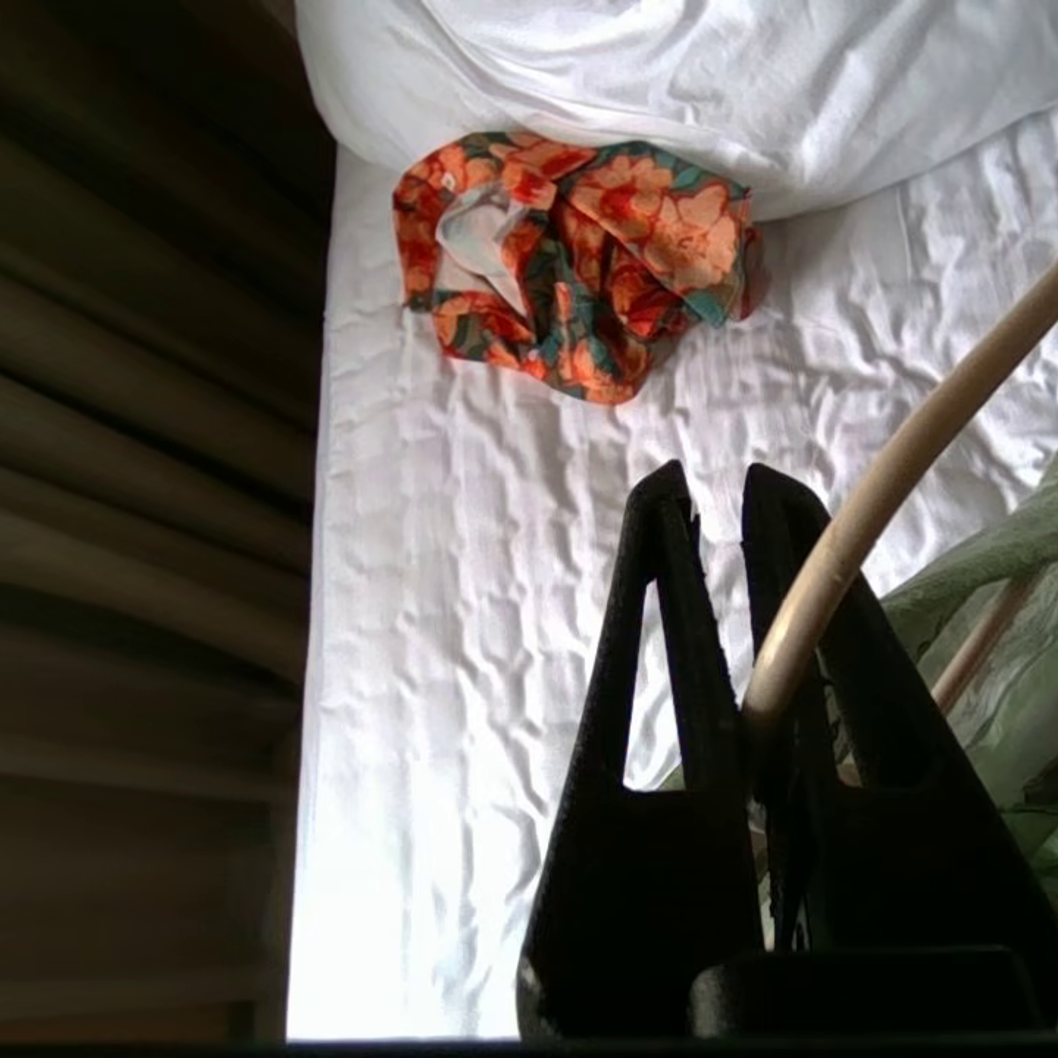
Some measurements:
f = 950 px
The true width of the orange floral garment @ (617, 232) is 22.6 cm.
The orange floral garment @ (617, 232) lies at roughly 83.6 cm from the camera.
